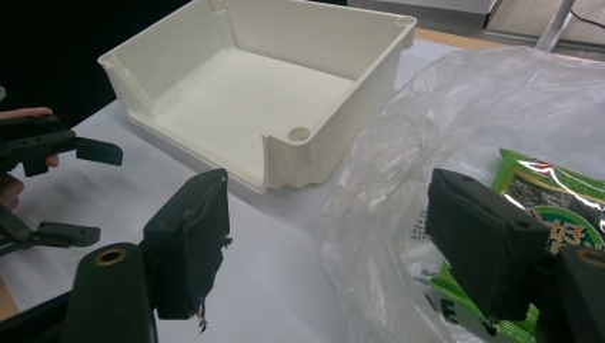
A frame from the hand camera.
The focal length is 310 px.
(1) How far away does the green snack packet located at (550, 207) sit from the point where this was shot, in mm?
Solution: About 217 millimeters.
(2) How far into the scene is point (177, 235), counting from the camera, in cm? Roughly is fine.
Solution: About 7 centimeters.
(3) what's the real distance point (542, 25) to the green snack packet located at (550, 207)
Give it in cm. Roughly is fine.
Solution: About 172 centimeters.
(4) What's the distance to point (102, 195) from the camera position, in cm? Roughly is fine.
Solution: About 32 centimeters.
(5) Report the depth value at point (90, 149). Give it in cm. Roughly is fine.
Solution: About 29 centimeters.
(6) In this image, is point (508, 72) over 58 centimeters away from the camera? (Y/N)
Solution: N.
